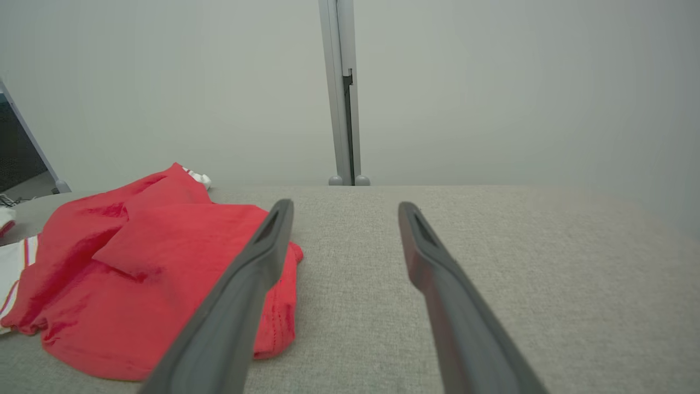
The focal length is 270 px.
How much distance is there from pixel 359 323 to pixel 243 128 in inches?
24.12

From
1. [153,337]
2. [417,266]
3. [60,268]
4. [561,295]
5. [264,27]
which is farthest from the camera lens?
[264,27]

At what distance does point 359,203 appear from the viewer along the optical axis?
355 millimetres

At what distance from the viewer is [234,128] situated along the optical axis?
679 millimetres

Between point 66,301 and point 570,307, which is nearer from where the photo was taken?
point 570,307

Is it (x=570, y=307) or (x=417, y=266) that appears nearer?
(x=417, y=266)

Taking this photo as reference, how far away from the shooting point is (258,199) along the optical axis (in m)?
0.384

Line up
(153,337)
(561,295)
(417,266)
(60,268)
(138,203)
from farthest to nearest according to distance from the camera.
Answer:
(138,203) → (60,268) → (561,295) → (153,337) → (417,266)

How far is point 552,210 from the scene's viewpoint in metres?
0.311

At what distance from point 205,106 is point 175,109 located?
0.287 ft

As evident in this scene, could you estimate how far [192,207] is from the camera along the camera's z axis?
0.260 metres

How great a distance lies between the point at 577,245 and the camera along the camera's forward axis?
255mm

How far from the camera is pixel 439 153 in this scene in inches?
25.07

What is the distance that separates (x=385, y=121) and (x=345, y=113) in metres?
0.097

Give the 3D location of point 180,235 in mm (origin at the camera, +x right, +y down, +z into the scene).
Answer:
(-144, 35, 225)

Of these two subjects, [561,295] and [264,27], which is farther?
[264,27]

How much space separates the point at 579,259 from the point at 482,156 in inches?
16.71

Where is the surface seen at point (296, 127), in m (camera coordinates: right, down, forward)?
(-0.131, -0.164, 0.655)

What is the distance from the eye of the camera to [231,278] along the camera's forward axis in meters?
0.071

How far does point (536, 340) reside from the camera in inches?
6.99

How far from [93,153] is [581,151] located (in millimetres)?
1315

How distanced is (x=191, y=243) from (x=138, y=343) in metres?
0.077

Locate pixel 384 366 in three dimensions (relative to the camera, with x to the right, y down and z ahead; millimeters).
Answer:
(23, 112, 170)
